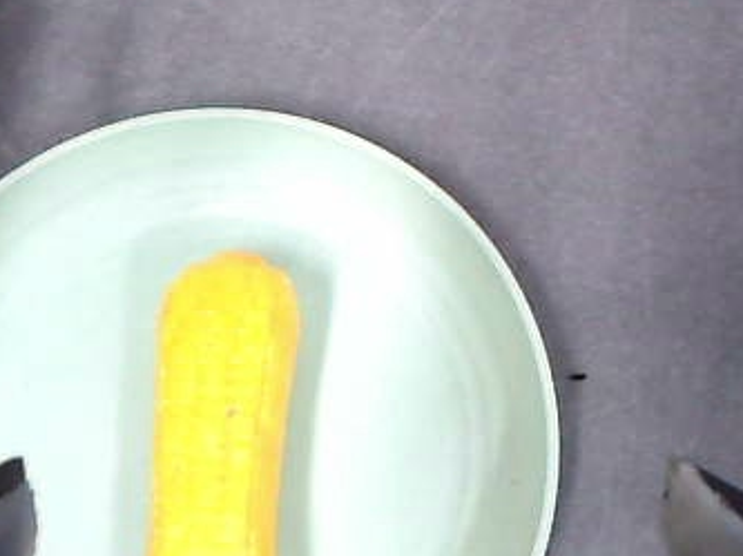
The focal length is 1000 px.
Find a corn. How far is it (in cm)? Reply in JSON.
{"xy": [230, 309], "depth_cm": 27.8}
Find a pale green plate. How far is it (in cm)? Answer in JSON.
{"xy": [12, 349], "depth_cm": 31.0}
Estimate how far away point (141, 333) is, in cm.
31.3
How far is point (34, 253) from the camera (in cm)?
31.2
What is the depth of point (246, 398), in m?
0.270
